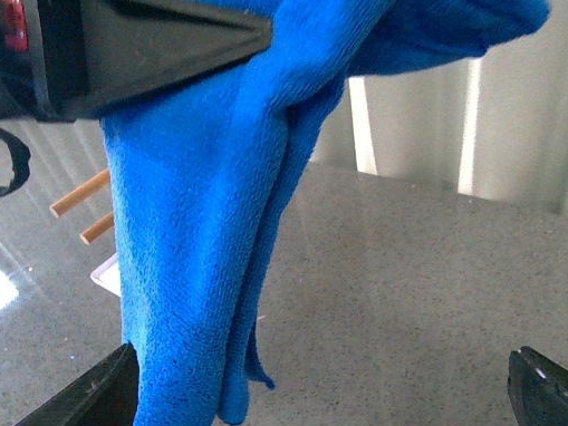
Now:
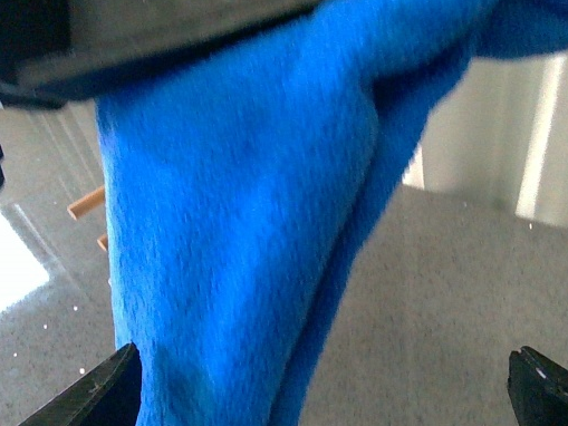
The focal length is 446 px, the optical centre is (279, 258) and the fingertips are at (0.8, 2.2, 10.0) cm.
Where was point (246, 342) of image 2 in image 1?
[217, 265]
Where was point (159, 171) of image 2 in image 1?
[153, 164]
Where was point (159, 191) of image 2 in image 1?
[154, 177]
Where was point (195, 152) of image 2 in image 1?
[177, 152]
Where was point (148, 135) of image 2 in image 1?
[145, 141]
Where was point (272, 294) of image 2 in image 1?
[231, 236]
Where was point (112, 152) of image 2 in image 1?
[118, 151]
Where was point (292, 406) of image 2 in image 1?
[249, 312]
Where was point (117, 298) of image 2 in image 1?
[126, 252]
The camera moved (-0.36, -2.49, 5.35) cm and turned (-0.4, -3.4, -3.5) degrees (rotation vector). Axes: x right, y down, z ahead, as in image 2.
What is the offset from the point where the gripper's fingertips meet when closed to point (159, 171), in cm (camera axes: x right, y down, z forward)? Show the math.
Match in image 1: (153, 164)
Lens distortion: small
Without the rotation = (153, 164) rotated by (0.4, 3.4, 3.5) degrees = (187, 155)
Shift in x = 187 - 159 = 28 px
Pixels from centre = 187 - 279 = -92 px
Depth = (focal length * move right - pixels from centre * move ahead) / shift = (446 * (-0.36) - (-92) * 5.35) / 28 = (-160.56 - (-492.2)) / 28 = 331.64 / 28 = 11.8 cm
Right of the camera = (x - centre x) * depth / focal length = (159 - 279) * 11.8 / 446 = -3.2 cm
Down from the camera = (y - centre y) * depth / focal length = (171 - 258) * 11.8 / 446 = -2.3 cm
Offset = (right, down, depth) - fingertips = (-3.2, -2.3, 11.8) - (0.8, 2.2, 10.0) = (-4.0, -4.5, 1.8) cm
Would the fingertips close on that exact spot? no
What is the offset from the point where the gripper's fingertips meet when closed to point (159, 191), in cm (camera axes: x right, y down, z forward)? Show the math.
Match in image 1: (154, 177)
Lens distortion: small
Without the rotation = (154, 177) rotated by (0.4, 3.4, 3.5) degrees = (187, 168)
Shift in x = 187 - 159 = 28 px
Pixels from centre = 187 - 279 = -92 px
Depth = (focal length * move right - pixels from centre * move ahead) / shift = (446 * (-0.36) - (-92) * 5.35) / 28 = (-160.56 - (-492.2)) / 28 = 331.64 / 28 = 11.8 cm
Right of the camera = (x - centre x) * depth / focal length = (159 - 279) * 11.8 / 446 = -3.2 cm
Down from the camera = (y - centre y) * depth / focal length = (191 - 258) * 11.8 / 446 = -1.8 cm
Offset = (right, down, depth) - fingertips = (-3.2, -1.8, 11.8) - (0.8, 2.2, 10.0) = (-4.0, -4.0, 1.8) cm
Would the fingertips close on that exact spot? no
